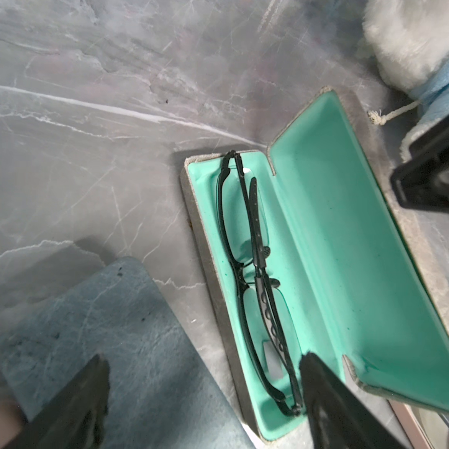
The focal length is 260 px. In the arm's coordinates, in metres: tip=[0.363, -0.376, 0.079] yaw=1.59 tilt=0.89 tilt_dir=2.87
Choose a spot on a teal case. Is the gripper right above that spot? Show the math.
Teal case: pixel (358, 313)
Spot straight below the gripper: (193, 356)
Error right in the picture ~ 0.098 m
Error up in the picture ~ 0.018 m
Picture right, in the arm's axes = (cos(yaw), sin(yaw)) = (cos(1.59), sin(1.59)) = (-0.019, 1.000)
Picture up, in the arm's axes = (-sin(yaw), cos(yaw)) = (-1.000, -0.019)
Move = error right * picture right + error up * picture up = 0.098 * (-0.019, 1.000) + 0.018 * (-1.000, -0.019) = (-0.020, 0.098) m
Target = tip + move = (0.363, -0.376) + (-0.020, 0.098) = (0.343, -0.278) m
Length of the move = sqrt((-0.020)**2 + 0.098**2) = 0.100 m
Lined up (within 0.02 m)? 0.100 >= 0.02, so no
